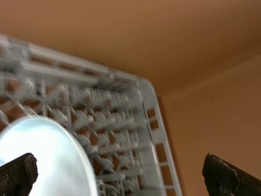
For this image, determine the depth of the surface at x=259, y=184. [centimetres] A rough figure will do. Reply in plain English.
The camera sees the surface at x=259, y=184 at a depth of 7 cm.
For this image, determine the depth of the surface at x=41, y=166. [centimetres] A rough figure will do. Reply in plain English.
The camera sees the surface at x=41, y=166 at a depth of 20 cm.
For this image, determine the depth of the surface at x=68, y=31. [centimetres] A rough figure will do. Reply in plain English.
The camera sees the surface at x=68, y=31 at a depth of 30 cm.
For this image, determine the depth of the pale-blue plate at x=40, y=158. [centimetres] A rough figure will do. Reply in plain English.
The camera sees the pale-blue plate at x=40, y=158 at a depth of 20 cm.
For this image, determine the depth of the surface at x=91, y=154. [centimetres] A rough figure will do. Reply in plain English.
The camera sees the surface at x=91, y=154 at a depth of 37 cm.
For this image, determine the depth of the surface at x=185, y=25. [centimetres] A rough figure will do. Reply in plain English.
The camera sees the surface at x=185, y=25 at a depth of 35 cm.
